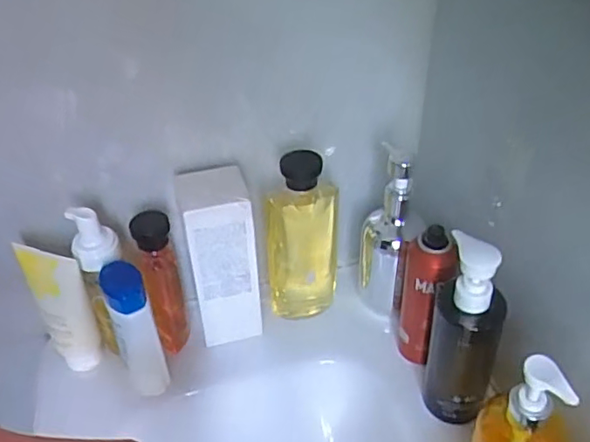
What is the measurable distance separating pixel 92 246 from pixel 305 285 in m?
0.27

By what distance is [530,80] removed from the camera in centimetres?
56.7

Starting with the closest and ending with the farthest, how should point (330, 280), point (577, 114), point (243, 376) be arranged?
1. point (577, 114)
2. point (243, 376)
3. point (330, 280)

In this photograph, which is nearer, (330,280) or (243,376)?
(243,376)

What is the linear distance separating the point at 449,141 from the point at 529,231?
12.9 cm

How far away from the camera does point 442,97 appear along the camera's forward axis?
625mm

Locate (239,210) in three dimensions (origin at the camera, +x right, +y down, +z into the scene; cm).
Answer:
(-5.4, -1.1, 56.1)

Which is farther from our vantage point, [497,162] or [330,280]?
[330,280]

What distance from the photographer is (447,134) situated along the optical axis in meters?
0.64

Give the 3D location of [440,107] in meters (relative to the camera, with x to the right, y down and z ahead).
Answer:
(0.159, -0.123, 0.632)

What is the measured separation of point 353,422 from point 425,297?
16.5 centimetres

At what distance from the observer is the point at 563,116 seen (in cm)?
57.2

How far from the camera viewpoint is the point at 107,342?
0.64m

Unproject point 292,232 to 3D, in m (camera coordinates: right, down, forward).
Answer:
(-0.002, 0.013, 0.652)

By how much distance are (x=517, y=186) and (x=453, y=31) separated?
17.9cm

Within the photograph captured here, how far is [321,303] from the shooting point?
0.71 m

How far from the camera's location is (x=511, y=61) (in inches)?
22.28

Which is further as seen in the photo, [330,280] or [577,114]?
[330,280]

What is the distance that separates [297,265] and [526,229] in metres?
0.26

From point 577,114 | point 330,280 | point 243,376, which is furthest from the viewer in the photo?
point 330,280

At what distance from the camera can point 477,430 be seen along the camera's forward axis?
0.49 m

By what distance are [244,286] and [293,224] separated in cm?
8.6

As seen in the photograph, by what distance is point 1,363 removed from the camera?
0.69 metres
